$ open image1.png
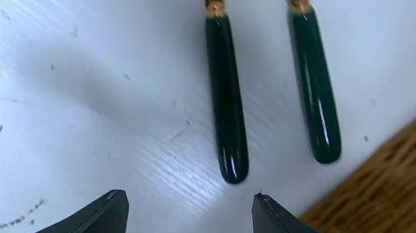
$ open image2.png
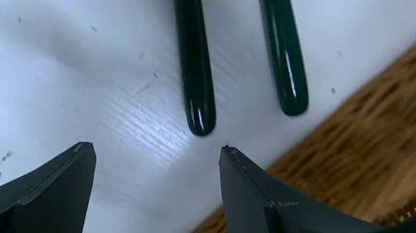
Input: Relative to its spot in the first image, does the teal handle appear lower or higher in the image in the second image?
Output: higher
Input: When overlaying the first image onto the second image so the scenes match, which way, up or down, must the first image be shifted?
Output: up
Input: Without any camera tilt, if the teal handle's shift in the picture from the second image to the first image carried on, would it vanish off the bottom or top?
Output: bottom
